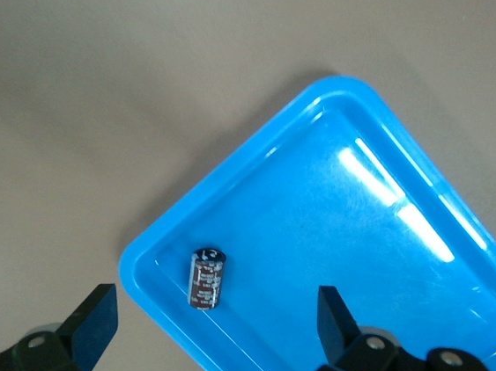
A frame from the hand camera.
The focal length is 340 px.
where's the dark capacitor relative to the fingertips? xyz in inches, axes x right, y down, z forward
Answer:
(-0.7, 1.0, 4.9)
